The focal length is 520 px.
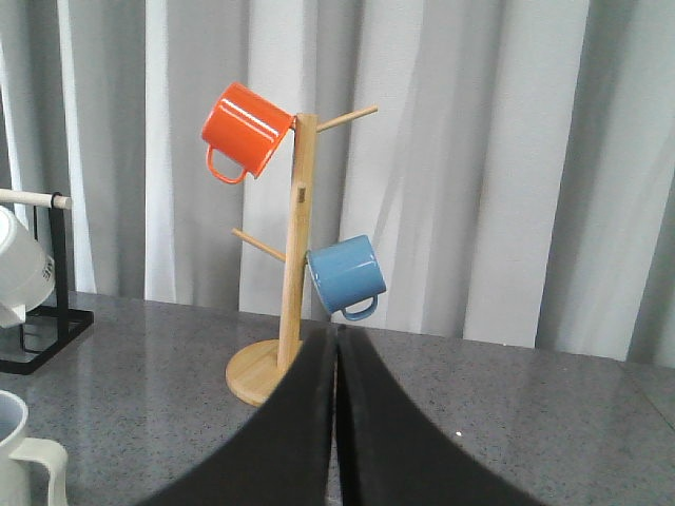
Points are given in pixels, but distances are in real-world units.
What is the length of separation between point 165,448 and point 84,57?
48.3cm

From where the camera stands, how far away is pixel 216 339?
644 mm

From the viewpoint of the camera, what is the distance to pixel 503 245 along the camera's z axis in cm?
66.2

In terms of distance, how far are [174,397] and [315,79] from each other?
0.40 m

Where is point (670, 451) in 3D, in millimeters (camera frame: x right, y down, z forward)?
(333, 209, 517)

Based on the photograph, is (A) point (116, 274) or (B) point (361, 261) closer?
(B) point (361, 261)

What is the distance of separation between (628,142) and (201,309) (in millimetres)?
579

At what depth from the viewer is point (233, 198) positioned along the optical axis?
71.8 cm

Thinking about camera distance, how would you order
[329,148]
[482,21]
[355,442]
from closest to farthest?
[355,442]
[482,21]
[329,148]

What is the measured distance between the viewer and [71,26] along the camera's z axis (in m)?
0.63

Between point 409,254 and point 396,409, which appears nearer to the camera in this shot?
point 396,409

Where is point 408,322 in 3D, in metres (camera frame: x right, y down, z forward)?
(0.103, 0.112, 0.716)

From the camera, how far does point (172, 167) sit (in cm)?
67.2

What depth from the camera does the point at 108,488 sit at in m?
0.41

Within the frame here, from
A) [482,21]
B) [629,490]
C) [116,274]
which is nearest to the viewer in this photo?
[629,490]

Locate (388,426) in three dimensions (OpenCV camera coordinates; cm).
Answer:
(0.8, 2.7, 7.5)

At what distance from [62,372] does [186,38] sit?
408 mm

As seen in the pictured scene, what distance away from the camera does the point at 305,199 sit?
20.29 inches

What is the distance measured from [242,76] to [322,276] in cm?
30.2

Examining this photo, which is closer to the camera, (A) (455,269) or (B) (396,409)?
(B) (396,409)

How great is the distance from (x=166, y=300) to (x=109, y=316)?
0.265 ft

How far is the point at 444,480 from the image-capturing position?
0.06 m

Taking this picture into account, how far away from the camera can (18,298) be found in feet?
1.72
